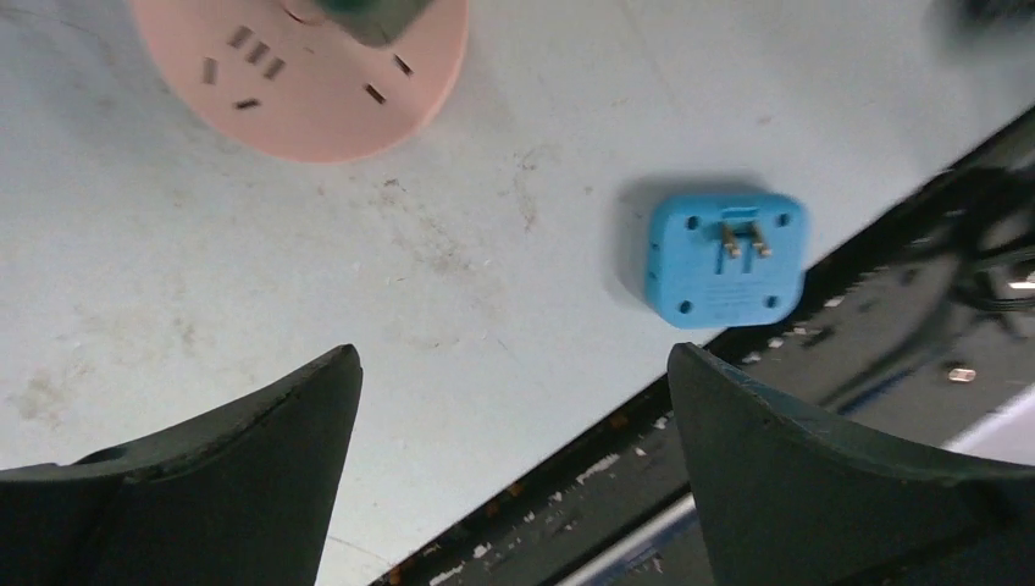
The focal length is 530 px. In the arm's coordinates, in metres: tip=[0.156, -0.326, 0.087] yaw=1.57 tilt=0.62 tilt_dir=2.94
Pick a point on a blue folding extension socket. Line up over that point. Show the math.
Blue folding extension socket: at (728, 238)
Spot straight below the gripper: (488, 284)
Gap right in the image ~ 0.096 m
Gap up in the image ~ 0.021 m
Image right, in the arm's axes = (cos(yaw), sin(yaw)) = (cos(1.57), sin(1.57)) = (0.001, 1.000)
Image up, in the arm's axes = (-sin(yaw), cos(yaw)) = (-1.000, 0.001)
Move = gap right * image right + gap up * image up = 0.096 * (0.001, 1.000) + 0.021 * (-1.000, 0.001) = (-0.021, 0.096) m
New position = tip + move = (0.156, -0.326) + (-0.021, 0.096) = (0.135, -0.230) m
Distance to move = sqrt((-0.021)**2 + 0.096**2) = 0.098 m
Lined up already (within 0.02 m)? 0.098 >= 0.02, so no
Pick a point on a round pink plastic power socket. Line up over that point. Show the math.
Round pink plastic power socket: at (242, 55)
Spot straight below the gripper: (488, 284)
Gap right in the image ~ -0.080 m
Gap up in the image ~ 0.085 m
Image right, in the arm's axes = (cos(yaw), sin(yaw)) = (cos(1.57), sin(1.57)) = (0.001, 1.000)
Image up, in the arm's axes = (-sin(yaw), cos(yaw)) = (-1.000, 0.001)
Move = gap right * image right + gap up * image up = -0.080 * (0.001, 1.000) + 0.085 * (-1.000, 0.001) = (-0.085, -0.080) m
New position = tip + move = (0.156, -0.326) + (-0.085, -0.080) = (0.071, -0.406) m
Distance to move = sqrt((-0.085)**2 + (-0.080)**2) = 0.117 m
Lined up already (within 0.02 m)? 0.117 >= 0.02, so no
